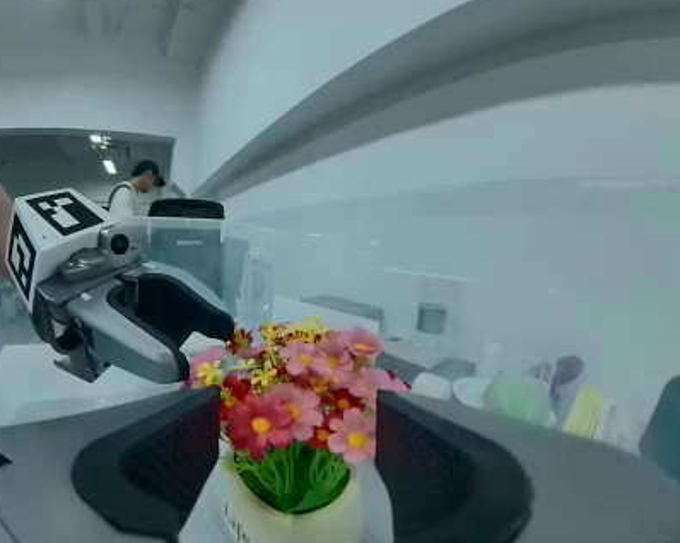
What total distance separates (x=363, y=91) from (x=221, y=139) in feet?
3.944

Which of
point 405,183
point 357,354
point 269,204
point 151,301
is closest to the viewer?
point 357,354

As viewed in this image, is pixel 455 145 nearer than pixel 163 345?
No

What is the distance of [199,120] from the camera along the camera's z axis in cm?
206.2

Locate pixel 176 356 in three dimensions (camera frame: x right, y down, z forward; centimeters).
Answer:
(-9.6, 5.2, 13.0)

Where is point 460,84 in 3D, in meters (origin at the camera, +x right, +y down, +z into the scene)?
(0.309, -0.450, 0.537)

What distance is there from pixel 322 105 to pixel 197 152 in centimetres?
193.4

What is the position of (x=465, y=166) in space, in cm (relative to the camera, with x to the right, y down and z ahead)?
(29.4, -23.8, 55.8)

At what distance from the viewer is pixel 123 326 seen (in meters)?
0.129

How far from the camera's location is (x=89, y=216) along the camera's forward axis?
16.6 cm

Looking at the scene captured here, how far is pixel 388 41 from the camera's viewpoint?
49.3cm

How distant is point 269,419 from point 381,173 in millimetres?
745

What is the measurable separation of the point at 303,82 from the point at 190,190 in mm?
2173

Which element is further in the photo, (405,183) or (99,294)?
(405,183)

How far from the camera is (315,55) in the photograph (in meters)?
0.700

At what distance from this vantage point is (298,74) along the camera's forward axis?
78.0 centimetres

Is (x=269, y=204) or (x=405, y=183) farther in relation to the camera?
(x=269, y=204)

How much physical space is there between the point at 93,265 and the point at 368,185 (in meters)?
0.749

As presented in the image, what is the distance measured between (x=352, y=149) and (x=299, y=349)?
2.705 feet

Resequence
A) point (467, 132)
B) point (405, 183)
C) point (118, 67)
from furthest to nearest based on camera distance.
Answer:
point (118, 67) → point (405, 183) → point (467, 132)

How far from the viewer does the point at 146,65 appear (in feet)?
5.983

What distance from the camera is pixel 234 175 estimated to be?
1706mm

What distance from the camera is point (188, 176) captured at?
2.390m
